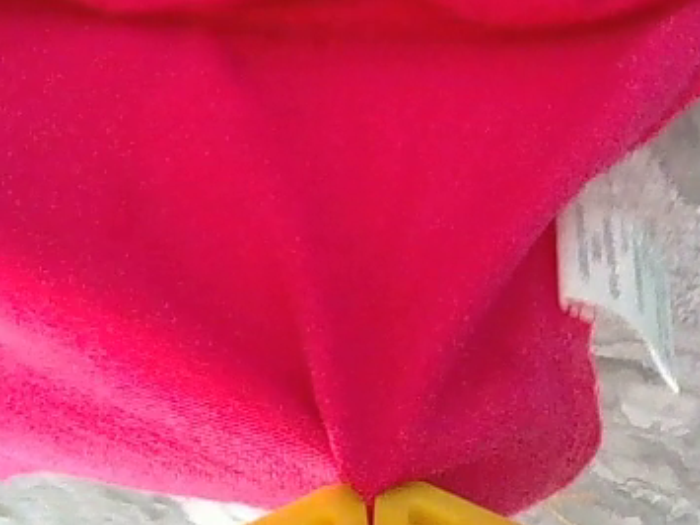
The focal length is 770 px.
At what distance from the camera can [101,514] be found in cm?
31.5

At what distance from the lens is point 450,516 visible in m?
0.082

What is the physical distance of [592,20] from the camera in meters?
0.192

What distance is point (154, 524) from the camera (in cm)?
30.7

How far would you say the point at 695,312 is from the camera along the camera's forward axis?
23.9 cm

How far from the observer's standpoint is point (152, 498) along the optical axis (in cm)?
30.7

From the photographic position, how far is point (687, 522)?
24.0 centimetres

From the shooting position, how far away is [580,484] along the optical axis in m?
0.252

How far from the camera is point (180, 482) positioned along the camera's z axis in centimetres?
13.6
